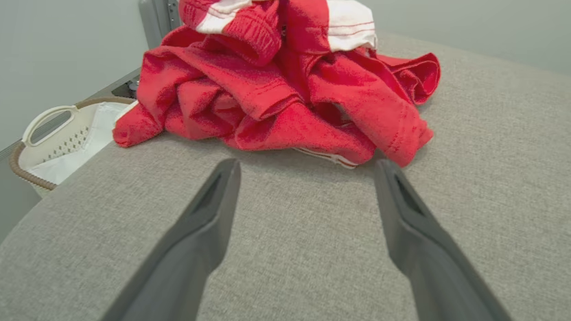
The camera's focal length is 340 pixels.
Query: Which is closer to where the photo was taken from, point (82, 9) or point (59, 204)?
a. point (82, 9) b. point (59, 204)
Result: b. point (59, 204)
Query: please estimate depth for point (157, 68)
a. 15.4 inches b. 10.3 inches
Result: b. 10.3 inches
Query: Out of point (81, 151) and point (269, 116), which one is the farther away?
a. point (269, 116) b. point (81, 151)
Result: b. point (81, 151)
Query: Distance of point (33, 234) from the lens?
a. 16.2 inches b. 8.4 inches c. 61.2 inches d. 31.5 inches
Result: b. 8.4 inches
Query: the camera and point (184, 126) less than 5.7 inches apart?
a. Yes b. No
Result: b. No
